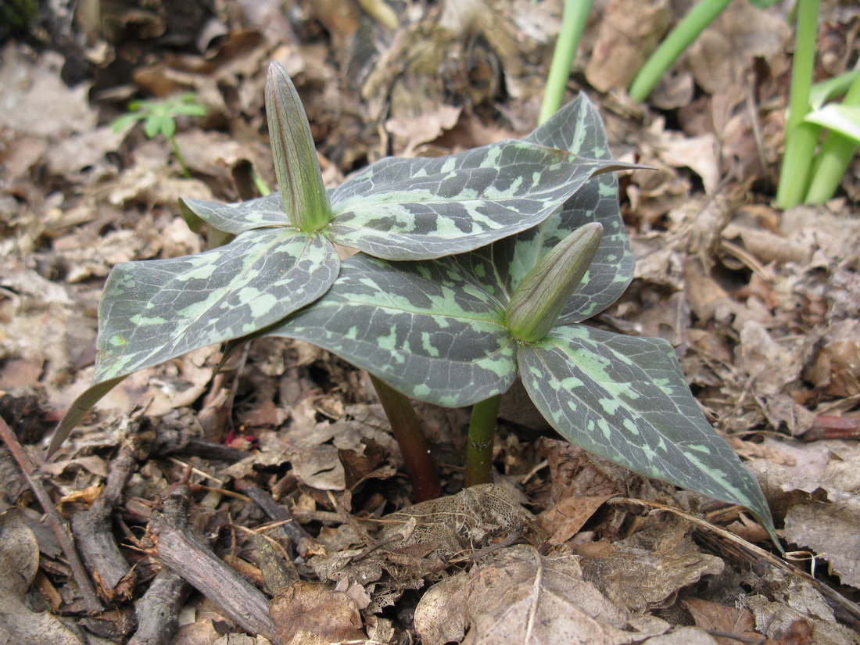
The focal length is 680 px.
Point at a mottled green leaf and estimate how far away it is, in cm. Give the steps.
Position in the image: (454, 199)
Edges: (330, 225), (614, 166)
Apparent span = sqrt((614 - 330)**2 + (225 - 166)**2) = 290 px
True span ~ 8.2 cm
Distance = focal length * true span / apparent span = 680 * 8.2 / 290 = 19.2 cm
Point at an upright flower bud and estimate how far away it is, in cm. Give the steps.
Position in the image: (295, 154)
Edges: (273, 62), (312, 230)
Apparent span = sqrt((312 - 273)**2 + (230 - 62)**2) = 172 px
True span ~ 4.7 cm
Distance = focal length * true span / apparent span = 680 * 4.7 / 172 = 18.6 cm
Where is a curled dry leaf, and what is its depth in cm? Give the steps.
Position in the image: (648, 569)
Edges: (585, 578), (717, 557)
Apparent span = sqrt((717 - 585)**2 + (578 - 557)**2) = 134 px
True span ~ 3.6 cm
Distance = focal length * true span / apparent span = 680 * 3.6 / 134 = 18.3 cm
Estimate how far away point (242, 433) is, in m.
0.250
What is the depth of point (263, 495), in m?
0.225
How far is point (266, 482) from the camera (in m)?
0.232
